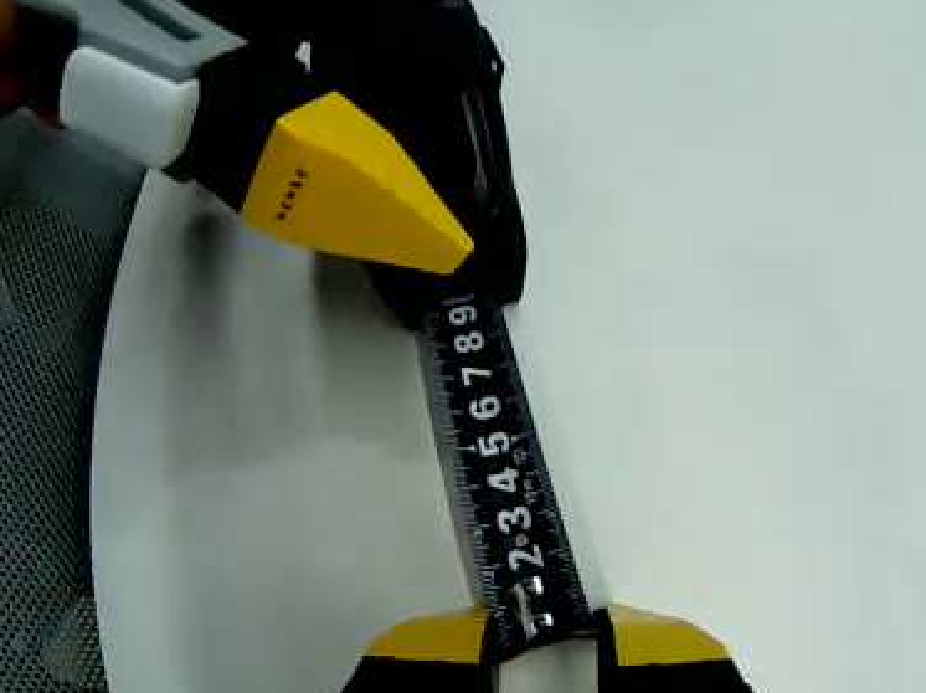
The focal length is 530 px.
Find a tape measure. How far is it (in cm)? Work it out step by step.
Position in the image: (495, 470)
Edges: (448, 487), (545, 463)
Size in the image = √((545 − 448)² + (487 − 463)²) = 100 px
Actual size ≈ 2.5 cm
Distance from the camera = focal length × actual size ÷ size in the image = 530 × 2.5 ÷ 100 = 13.2 cm
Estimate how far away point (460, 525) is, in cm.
13.6
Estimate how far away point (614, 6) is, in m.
0.239
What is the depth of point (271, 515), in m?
0.138
